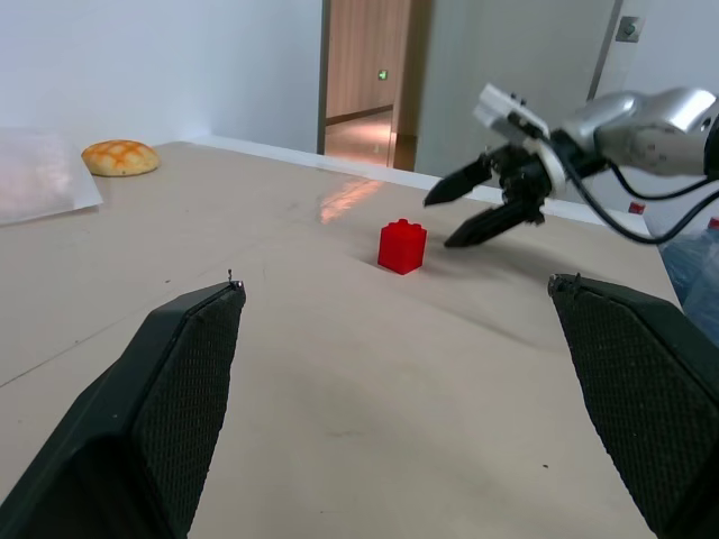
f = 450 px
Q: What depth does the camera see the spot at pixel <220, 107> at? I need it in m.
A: The spot at pixel <220, 107> lies at roughly 0.900 m from the camera.
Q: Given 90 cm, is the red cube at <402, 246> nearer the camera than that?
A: yep
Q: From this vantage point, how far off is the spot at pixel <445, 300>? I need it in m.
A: The spot at pixel <445, 300> is at a depth of 0.368 m.
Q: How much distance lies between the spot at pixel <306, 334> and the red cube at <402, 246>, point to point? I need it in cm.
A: As the crow flies, the spot at pixel <306, 334> to the red cube at <402, 246> is 13.4 cm.
